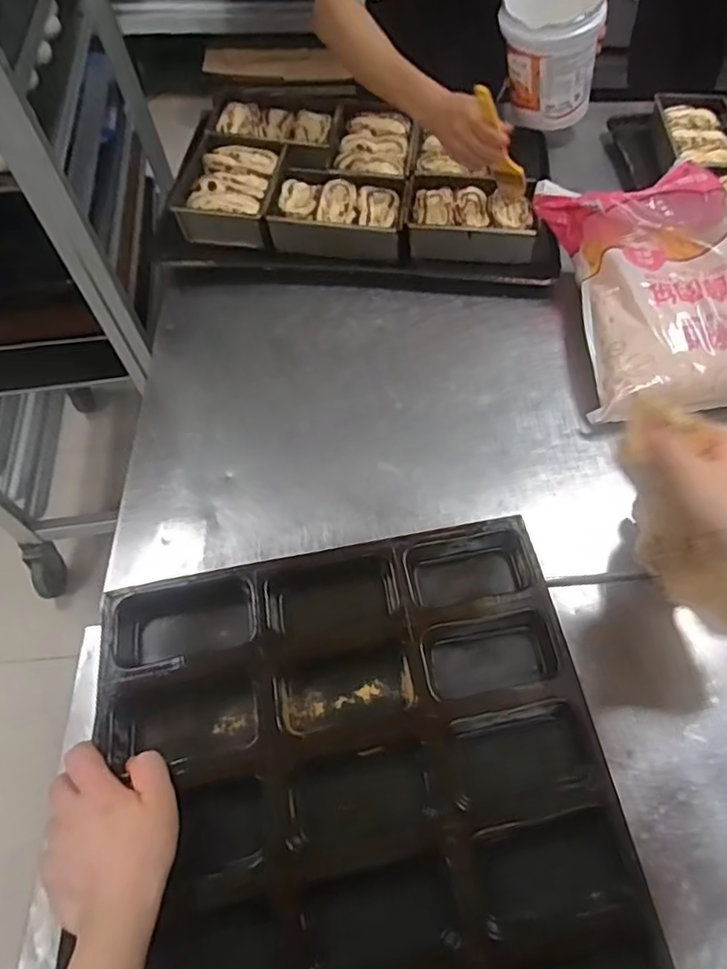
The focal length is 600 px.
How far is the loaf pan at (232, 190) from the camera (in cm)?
90.8
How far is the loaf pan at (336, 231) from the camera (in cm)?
89.5
